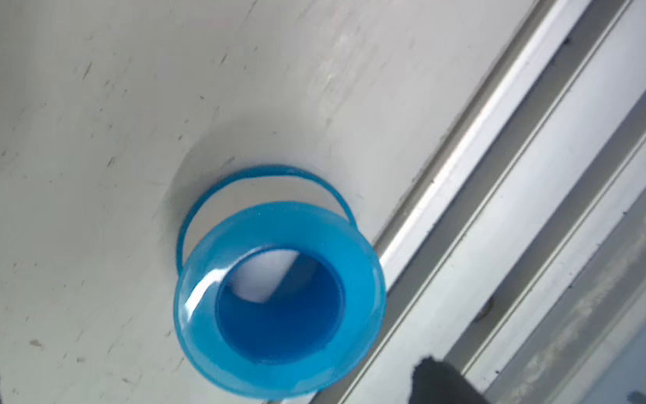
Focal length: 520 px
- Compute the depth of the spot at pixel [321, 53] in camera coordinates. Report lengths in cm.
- 13.6 centimetres, roughly.
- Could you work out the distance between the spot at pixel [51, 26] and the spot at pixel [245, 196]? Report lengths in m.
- Roughly 0.065 metres.
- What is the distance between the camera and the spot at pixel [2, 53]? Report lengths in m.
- Looks like 0.116 metres.
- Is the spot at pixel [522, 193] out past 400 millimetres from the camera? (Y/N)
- N
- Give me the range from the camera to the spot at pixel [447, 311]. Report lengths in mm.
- Roughly 180 millimetres.
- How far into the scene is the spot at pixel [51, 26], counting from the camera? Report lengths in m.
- The depth is 0.116 metres.
